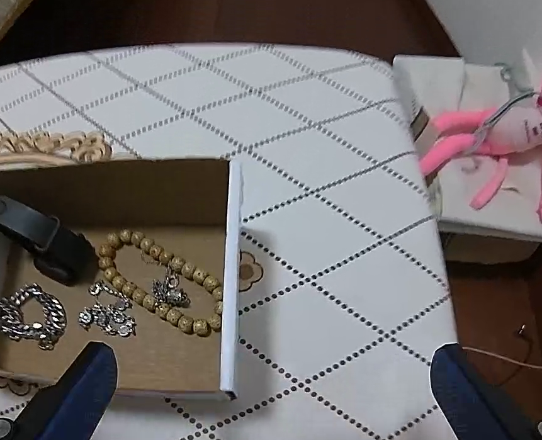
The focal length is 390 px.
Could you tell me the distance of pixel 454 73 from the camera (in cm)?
72.2

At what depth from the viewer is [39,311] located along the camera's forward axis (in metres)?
0.224

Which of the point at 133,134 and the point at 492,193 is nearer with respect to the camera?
the point at 133,134

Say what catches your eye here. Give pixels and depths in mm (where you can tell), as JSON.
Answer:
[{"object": "table", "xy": [339, 248], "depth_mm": 262}, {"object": "pink plush toy", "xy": [515, 136], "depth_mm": 605}, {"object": "silver chain bracelet", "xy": [33, 315]}, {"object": "black watch", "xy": [43, 242], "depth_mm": 202}, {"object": "open cardboard box", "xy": [228, 276], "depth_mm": 173}, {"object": "beige bead bracelet", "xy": [162, 274]}]

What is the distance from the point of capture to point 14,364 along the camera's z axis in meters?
0.204

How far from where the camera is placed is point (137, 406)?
20.3 cm

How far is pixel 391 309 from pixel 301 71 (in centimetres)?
23.3

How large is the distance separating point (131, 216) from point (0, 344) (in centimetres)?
13.2

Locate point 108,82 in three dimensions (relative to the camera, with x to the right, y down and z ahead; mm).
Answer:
(-156, -134, 334)

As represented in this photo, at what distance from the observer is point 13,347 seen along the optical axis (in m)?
0.209

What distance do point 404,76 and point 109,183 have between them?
0.700 metres

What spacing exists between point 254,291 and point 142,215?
88 millimetres

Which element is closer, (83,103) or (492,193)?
(83,103)

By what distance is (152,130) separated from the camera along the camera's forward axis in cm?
30.6

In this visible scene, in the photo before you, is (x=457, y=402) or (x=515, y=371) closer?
(x=457, y=402)

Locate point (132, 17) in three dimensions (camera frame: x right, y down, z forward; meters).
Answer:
(-0.467, -0.691, 1.130)

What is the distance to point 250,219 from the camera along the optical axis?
270mm

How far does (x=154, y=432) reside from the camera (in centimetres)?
19.6
